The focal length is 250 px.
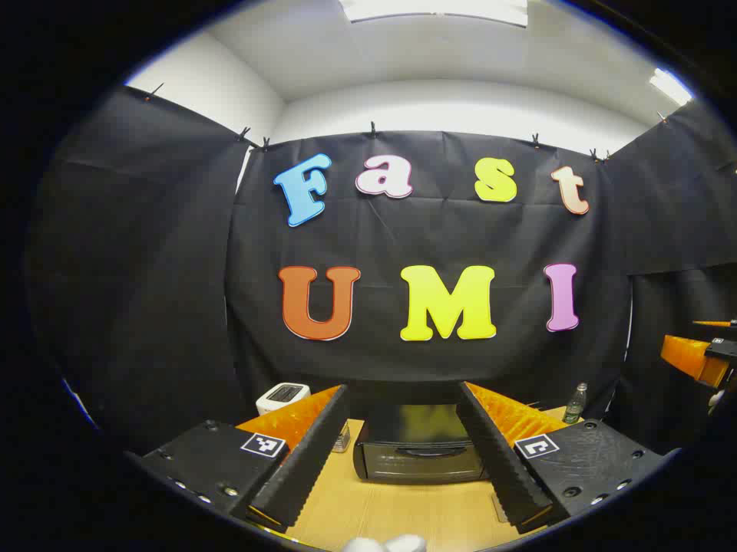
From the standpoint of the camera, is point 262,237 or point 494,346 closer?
point 494,346

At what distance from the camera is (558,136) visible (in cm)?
72.9

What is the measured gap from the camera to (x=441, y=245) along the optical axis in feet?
2.60

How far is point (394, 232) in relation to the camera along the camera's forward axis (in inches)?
32.36

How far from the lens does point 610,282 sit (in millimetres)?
592

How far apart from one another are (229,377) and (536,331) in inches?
44.40

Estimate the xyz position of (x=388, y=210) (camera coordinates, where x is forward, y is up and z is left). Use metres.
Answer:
(0.835, 0.263, -0.066)

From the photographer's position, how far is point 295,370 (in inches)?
30.79

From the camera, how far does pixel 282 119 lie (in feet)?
3.60

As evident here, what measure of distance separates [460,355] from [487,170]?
2.596ft

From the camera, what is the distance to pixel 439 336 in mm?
731

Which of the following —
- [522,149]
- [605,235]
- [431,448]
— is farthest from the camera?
[522,149]

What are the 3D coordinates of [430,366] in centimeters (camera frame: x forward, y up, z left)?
(71.1, -32.7, -18.8)

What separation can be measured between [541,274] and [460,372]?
1.564ft

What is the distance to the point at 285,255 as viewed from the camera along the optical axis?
2.864ft

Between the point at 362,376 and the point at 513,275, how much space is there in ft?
2.09

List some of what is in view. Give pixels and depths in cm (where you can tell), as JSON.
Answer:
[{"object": "closed electric oven", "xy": [419, 445], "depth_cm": 33.1}, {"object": "wooden table", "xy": [395, 514]}]
